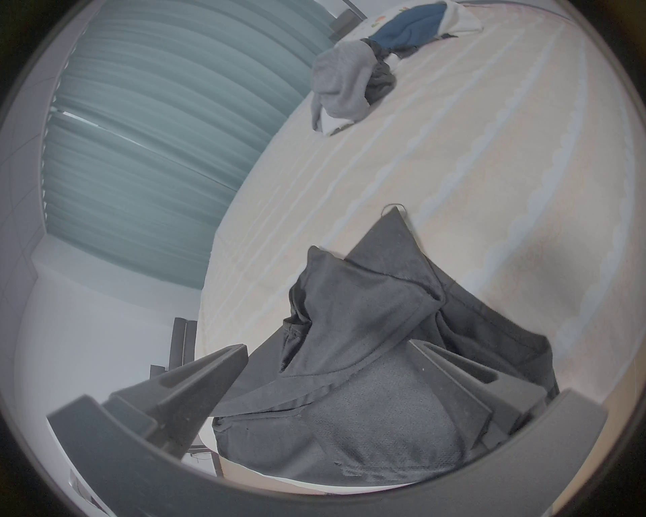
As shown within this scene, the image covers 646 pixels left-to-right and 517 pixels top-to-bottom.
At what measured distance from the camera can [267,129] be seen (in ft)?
3.861

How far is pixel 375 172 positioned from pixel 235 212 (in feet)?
2.981

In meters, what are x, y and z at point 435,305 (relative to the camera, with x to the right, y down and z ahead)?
(0.084, 0.035, 0.113)

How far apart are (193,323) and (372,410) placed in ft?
8.199

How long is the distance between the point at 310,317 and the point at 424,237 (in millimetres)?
154

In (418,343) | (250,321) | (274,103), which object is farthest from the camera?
(274,103)

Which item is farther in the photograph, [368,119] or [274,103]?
[274,103]

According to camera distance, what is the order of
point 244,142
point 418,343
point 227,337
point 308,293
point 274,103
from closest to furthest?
1. point 418,343
2. point 308,293
3. point 227,337
4. point 274,103
5. point 244,142

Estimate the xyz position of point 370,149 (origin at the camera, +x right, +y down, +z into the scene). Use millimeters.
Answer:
(73, -167, 234)

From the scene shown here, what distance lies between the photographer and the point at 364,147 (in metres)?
0.246

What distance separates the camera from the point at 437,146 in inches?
6.03

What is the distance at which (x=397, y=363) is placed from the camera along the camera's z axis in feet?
0.396

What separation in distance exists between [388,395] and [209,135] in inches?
67.91

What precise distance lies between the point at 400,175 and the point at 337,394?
24.5cm

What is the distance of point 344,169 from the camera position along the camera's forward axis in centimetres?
26.5

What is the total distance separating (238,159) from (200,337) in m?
1.360

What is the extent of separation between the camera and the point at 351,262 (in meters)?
0.188

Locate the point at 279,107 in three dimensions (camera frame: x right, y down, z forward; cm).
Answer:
(-34.0, -118.3, 107.7)

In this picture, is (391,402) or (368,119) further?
(368,119)

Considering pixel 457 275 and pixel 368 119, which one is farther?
pixel 368 119

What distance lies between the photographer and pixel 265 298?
314 millimetres

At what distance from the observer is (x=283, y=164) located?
0.531 metres

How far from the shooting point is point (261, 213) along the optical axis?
0.506 metres
